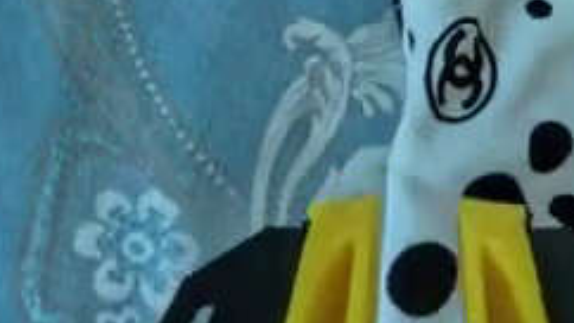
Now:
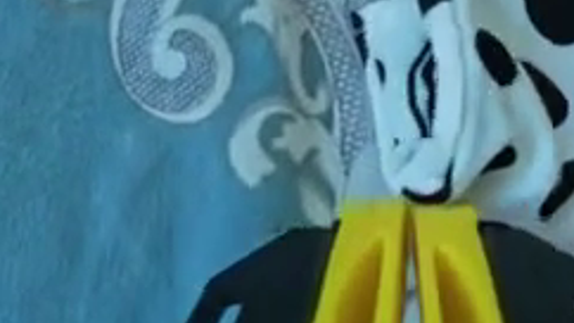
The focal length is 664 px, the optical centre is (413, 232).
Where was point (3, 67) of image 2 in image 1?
out of view
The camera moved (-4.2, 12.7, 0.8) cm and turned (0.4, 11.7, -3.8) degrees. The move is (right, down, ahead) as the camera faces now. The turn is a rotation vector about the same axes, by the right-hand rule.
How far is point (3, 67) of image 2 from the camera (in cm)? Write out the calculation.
In image 1: out of view, so can't triangulate
Depth ≈ 16.2 cm
